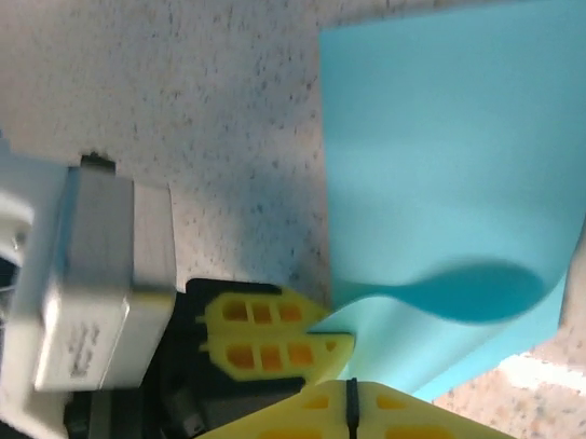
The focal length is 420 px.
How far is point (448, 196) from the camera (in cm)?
14.2
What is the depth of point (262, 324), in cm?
16.4
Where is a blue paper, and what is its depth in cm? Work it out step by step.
Position in the image: (464, 114)
Edge pixels: (463, 380), (473, 4)
Apparent size = √((473 - 463)² + (380 - 4)²) = 376 px
Real size ≈ 12.3 cm
Depth = focal length × real size / apparent size = 420 × 12.3 / 376 = 13.7 cm
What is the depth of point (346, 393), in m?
0.08
